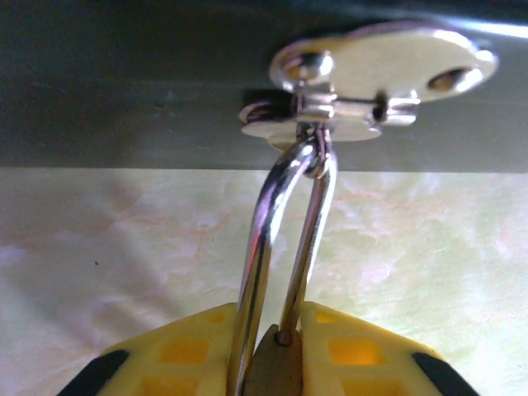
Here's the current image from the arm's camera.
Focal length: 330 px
Q1. Left or right of the gripper: the metal latch at (379, 69)? Tell me briefly.
A1. I'd say right.

Q2. How far should the hand move laterally to line up with the brass padlock at (276, 372)? Tell me briefly.
A2. Around 0.2 centimetres to the right.

